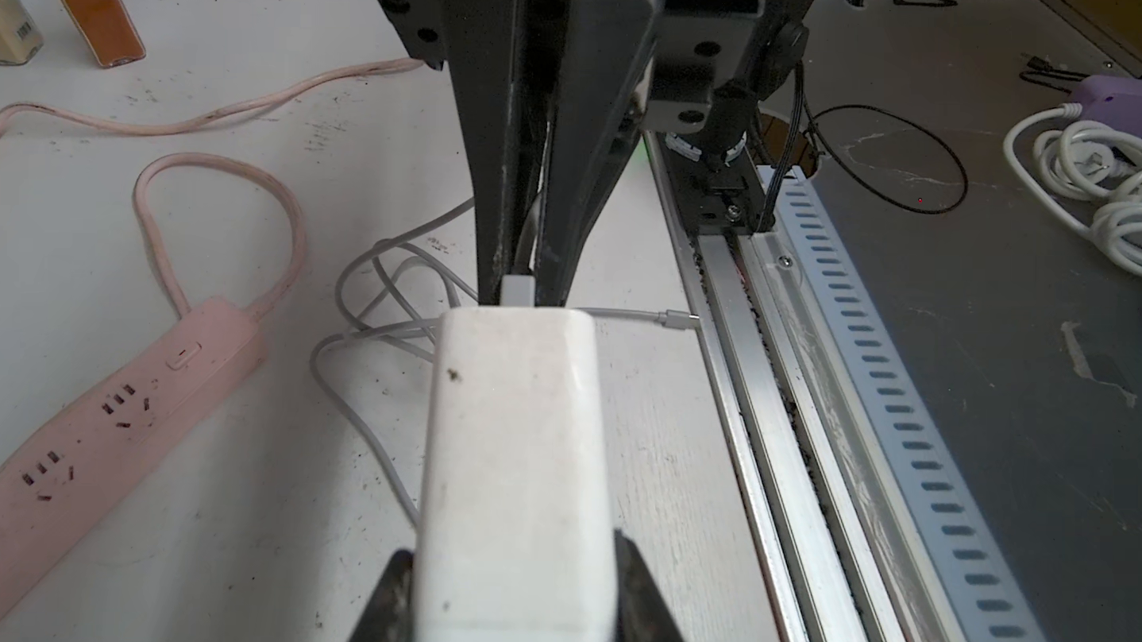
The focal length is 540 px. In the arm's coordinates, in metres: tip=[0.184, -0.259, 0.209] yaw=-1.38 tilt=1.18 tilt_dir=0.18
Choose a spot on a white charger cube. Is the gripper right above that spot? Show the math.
White charger cube: at (515, 587)
Going straight down, the gripper lands at: (499, 567)
Error right in the image: about 0.003 m
Error up in the image: about -0.008 m
Image right, in the arm's axes = (cos(yaw), sin(yaw)) = (cos(-1.38), sin(-1.38)) = (0.190, -0.982)
Image up, in the arm's axes = (-sin(yaw), cos(yaw)) = (0.982, 0.190)
Move = error right * image right + error up * image up = 0.003 * (0.190, -0.982) + (-0.008) * (0.982, 0.190) = (-0.007, -0.004) m
New position = tip + move = (0.184, -0.259) + (-0.007, -0.004) = (0.177, -0.263) m
Distance to move = sqrt((-0.007)^2 + (-0.004)^2) = 0.008 m
Lined up (within 0.02 m)? 0.008 < 0.02, so yes
